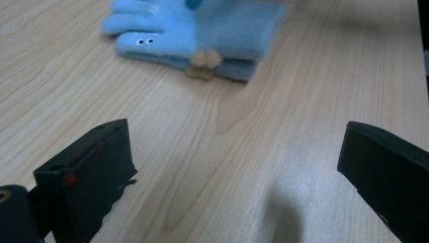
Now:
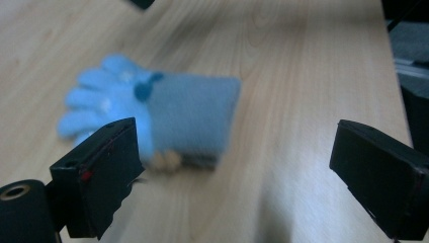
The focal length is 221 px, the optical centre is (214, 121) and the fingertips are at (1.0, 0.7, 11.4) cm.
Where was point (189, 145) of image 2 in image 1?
[234, 46]
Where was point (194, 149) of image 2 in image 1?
[237, 51]
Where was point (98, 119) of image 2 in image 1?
[145, 20]
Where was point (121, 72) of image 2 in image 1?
out of view
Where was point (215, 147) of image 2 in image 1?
[258, 49]
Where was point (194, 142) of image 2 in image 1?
[239, 44]
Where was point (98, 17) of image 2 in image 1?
out of view
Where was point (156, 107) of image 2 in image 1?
[204, 15]
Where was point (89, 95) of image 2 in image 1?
[136, 3]
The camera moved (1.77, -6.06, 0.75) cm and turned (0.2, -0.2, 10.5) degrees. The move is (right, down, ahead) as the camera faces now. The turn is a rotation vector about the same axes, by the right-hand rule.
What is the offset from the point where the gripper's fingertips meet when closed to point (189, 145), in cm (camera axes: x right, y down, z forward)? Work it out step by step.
Match in image 1: (234, 46)
Lens distortion: small
With the camera's turn undone = (234, 46) rotated by (-0.2, 0.2, -10.5) degrees = (221, 44)
Shift in y = 44 − 145 = -101 px
Pixels from centre = 44 − 121 = -77 px
Depth = (focal length × move down − pixels from centre × move ahead) ÷ shift = (221 × (-6.06) − (-77) × 0.75) ÷ (-101) = (-1339.26 − (-57.75)) ÷ (-101) = -1281.51 ÷ (-101) = 12.7 cm
Right of the camera = (x − centre x) × depth ÷ focal length = (189 − 214) × 12.7 ÷ 221 = -1.4 cm
Down from the camera = (y − centre y) × depth ÷ focal length = (145 − 121) × 12.7 ÷ 221 = 1.4 cm
From the fingertips = (right, down, depth) − fingertips = (-1.4, 1.4, 12.7) − (1.0, 0.7, 11.4) = (-2.4, 0.7, 1.3) cm
Between the fingers? maybe
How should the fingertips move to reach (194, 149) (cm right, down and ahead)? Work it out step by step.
Match in image 1: (237, 51)
Lens distortion: small
With the camera's turn undone = (237, 51) rotated by (-0.2, 0.2, -10.5) degrees = (225, 49)
Shift in y = 49 − 149 = -100 px
Pixels from centre = 49 − 121 = -72 px
Depth = (focal length × move down − pixels from centre × move ahead) ÷ shift = (221 × (-6.06) − (-72) × 0.75) ÷ (-100) = (-1339.26 − (-54)) ÷ (-100) = -1285.26 ÷ (-100) = 12.9 cm
Right of the camera = (x − centre x) × depth ÷ focal length = (194 − 214) × 12.9 ÷ 221 = -1.2 cm
Down from the camera = (y − centre y) × depth ÷ focal length = (149 − 121) × 12.9 ÷ 221 = 1.6 cm
From the fingertips = (right, down, depth) − fingertips = (-1.2, 1.6, 12.9) − (1.0, 0.7, 11.4) = (-2.2, 0.9, 1.5) cm
Between the fingers? maybe
